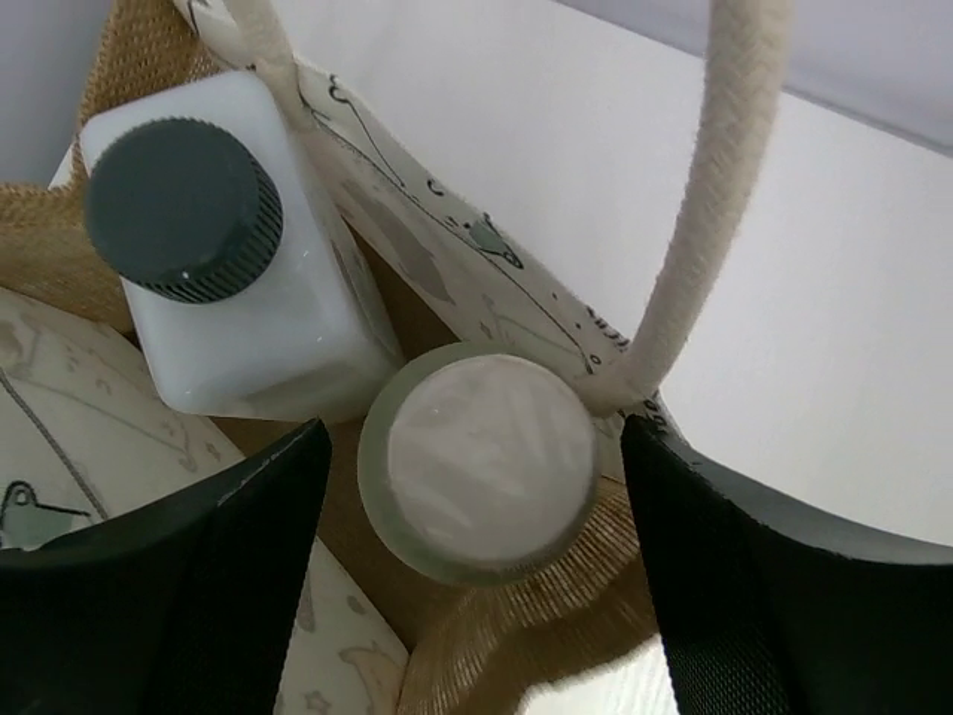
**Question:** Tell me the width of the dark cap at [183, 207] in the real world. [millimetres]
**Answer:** Around 36 mm, I'd say.

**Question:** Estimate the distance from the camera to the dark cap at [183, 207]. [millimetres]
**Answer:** Close to 111 mm.

